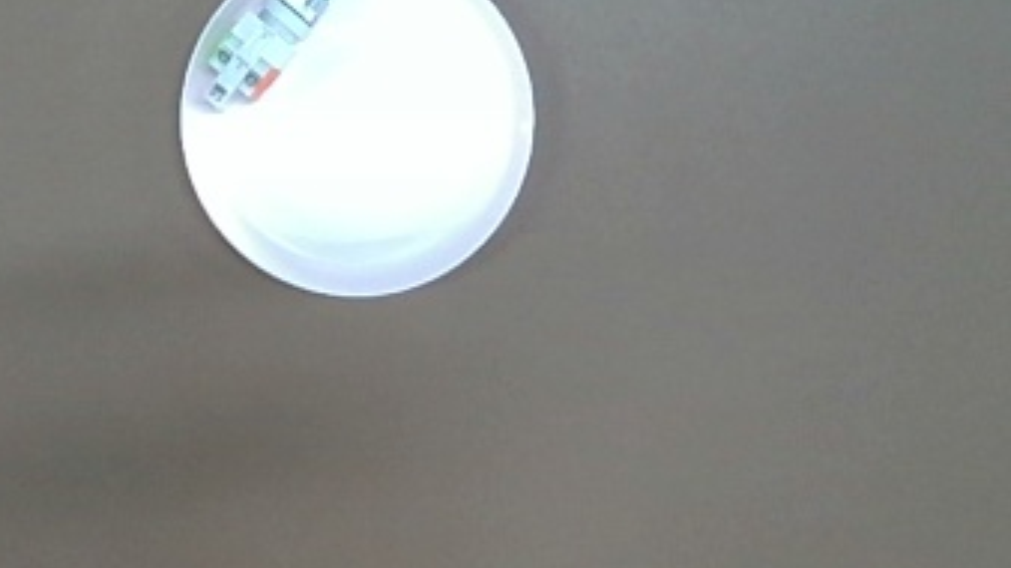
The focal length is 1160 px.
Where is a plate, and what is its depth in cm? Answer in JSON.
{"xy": [372, 168], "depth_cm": 62.2}
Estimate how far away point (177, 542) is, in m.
0.663
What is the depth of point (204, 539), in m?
0.663
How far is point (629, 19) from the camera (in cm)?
60.9
